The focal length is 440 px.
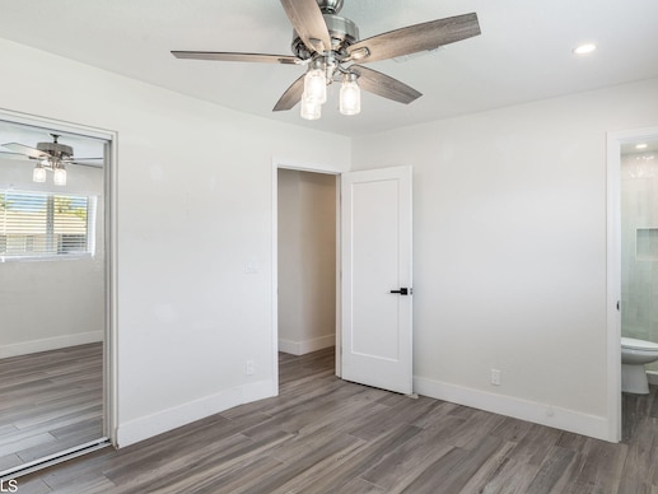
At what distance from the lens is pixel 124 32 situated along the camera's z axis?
232cm

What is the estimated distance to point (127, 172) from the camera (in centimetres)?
302

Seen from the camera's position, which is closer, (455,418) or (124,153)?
(124,153)

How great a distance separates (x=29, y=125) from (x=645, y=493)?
163 inches

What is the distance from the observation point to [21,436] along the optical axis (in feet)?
9.88

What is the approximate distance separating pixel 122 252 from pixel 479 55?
2.60 metres

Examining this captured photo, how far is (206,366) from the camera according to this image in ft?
11.6

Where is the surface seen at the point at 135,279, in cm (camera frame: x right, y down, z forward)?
(-134, 22, 307)

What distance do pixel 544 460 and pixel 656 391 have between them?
6.90ft

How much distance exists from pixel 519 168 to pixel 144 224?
2906mm

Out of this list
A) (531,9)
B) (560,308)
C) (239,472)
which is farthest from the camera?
(560,308)

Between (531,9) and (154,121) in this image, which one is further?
(154,121)

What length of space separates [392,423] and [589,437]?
1.41 metres

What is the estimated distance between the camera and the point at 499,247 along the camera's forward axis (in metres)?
3.62

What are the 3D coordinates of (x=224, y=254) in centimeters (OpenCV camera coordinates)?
(-86, 6, 363)

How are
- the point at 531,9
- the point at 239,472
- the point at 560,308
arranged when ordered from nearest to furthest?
the point at 531,9
the point at 239,472
the point at 560,308

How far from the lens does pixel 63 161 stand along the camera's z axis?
298 cm

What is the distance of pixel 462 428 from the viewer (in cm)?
335

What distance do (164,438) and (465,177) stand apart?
10.3 ft

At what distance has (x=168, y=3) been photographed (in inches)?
79.4

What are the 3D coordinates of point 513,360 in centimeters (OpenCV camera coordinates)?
(149, 92, 356)

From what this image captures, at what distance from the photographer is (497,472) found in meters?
2.70
